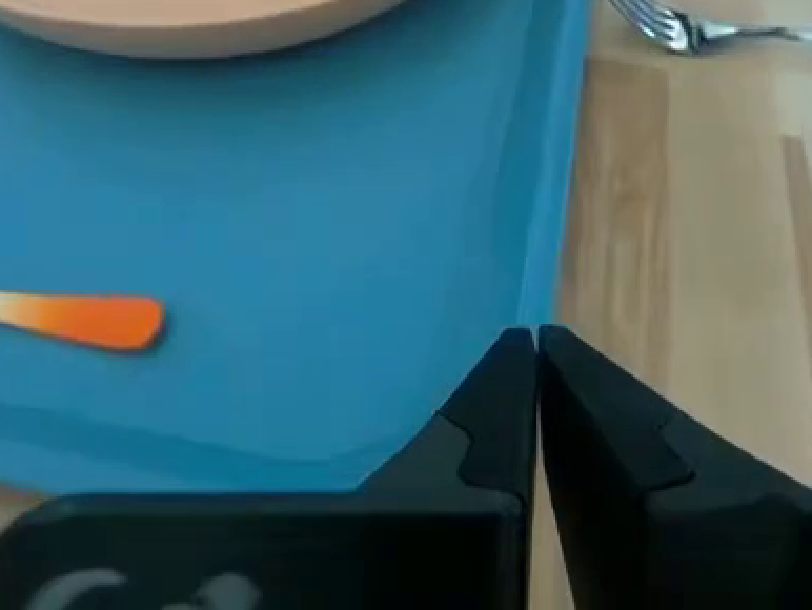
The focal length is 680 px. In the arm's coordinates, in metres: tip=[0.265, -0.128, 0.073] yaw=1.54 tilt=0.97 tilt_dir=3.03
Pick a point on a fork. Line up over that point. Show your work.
Fork: pixel (686, 34)
Going straight down, the gripper lands at: (474, 502)
Offset right in the picture ≈ 0.094 m
Offset up in the picture ≈ 0.197 m
Picture right, in the arm's axes = (cos(yaw), sin(yaw)) = (cos(1.54), sin(1.54)) = (0.031, 1.000)
Picture up, in the arm's axes = (-sin(yaw), cos(yaw)) = (-1.000, 0.031)
Move = offset right × picture right + offset up × picture up = 0.094 × (0.031, 1.000) + 0.197 × (-1.000, 0.031) = (-0.194, 0.100) m
New position = tip + move = (0.265, -0.128) + (-0.194, 0.100) = (0.071, -0.028) m
Length of the move = √((-0.194)² + 0.100²) = 0.218 m
Already lined up (within 0.02 m)? 0.218 ≥ 0.02, so no
